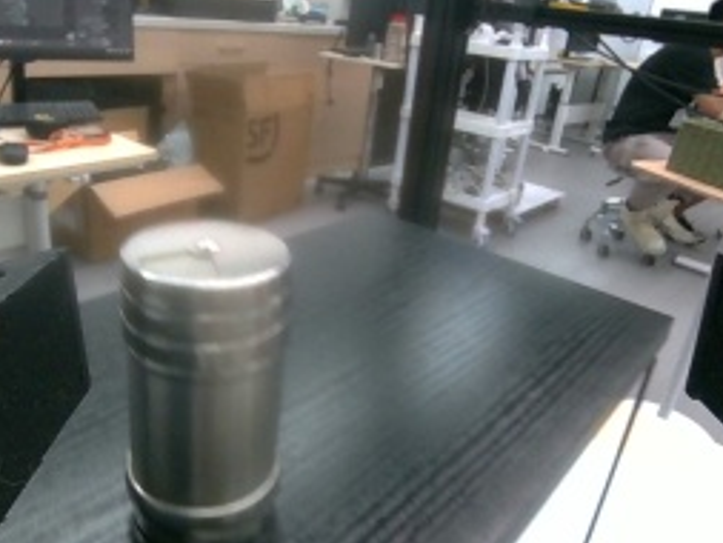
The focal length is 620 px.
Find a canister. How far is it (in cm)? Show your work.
Pixel: (204, 384)
Opposite edges: (130, 388), (281, 388)
Size in the image = 281 - 130 = 151 px
Actual size ~ 3.6 cm
Distance from the camera = focal length * actual size / size in the image = 620 * 3.6 / 151 = 14.8 cm
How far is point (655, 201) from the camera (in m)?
2.754
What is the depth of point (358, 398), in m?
0.232
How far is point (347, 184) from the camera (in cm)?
328.4
